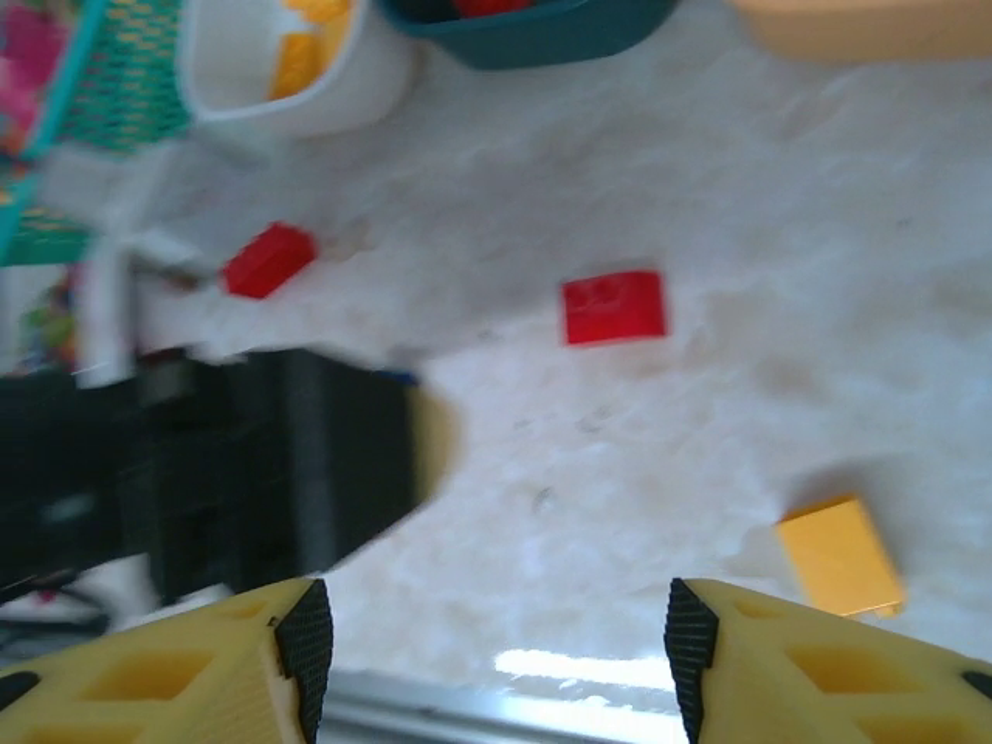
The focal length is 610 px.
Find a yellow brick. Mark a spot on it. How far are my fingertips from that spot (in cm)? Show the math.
Where the fingertips would meet: pixel (500, 608), depth ≈ 9.3 cm
Yellow brick: pixel (837, 555), depth ≈ 22.6 cm
Ahead = object depth - fingertip depth = 22.6 - 9.3 = 13.3 cm
Right of the fingertips ≈ 12.7 cm
Down from the fingertips ≈ 3.1 cm
Total distance = √(ahead² + right² + down²) = √(13.3² + 12.7² + 3.1²) = 18.6 cm
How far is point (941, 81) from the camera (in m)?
0.24
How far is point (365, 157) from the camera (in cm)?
40.3
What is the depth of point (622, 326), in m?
0.29
